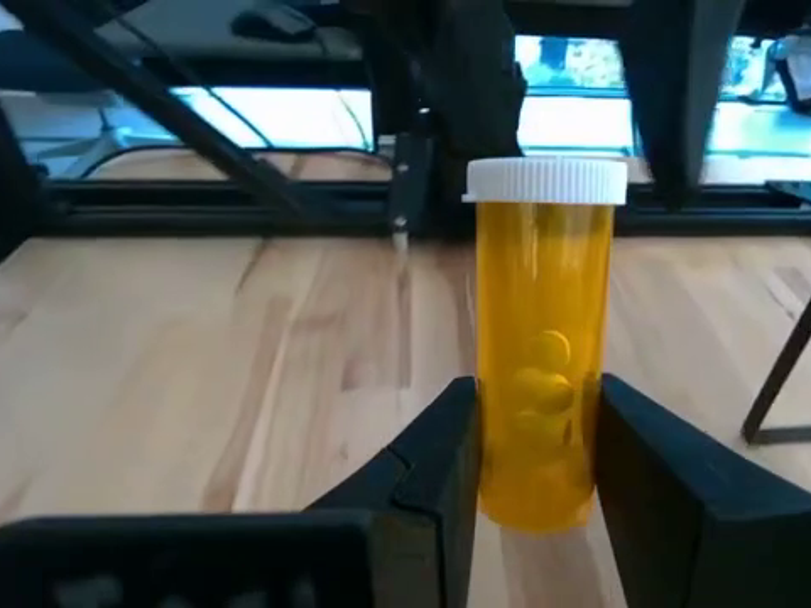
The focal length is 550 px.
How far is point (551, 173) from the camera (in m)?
0.087
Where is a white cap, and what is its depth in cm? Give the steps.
Pixel: (546, 181)
Opposite edges: (468, 180), (627, 180)
Span in pixels = 627 − 468 = 159 px
Physical span ≈ 2.7 cm
Distance from the camera = focal length × physical span / span in pixels = 550 × 2.7 / 159 = 9.3 cm
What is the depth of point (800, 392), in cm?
35.8
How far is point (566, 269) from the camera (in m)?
0.091
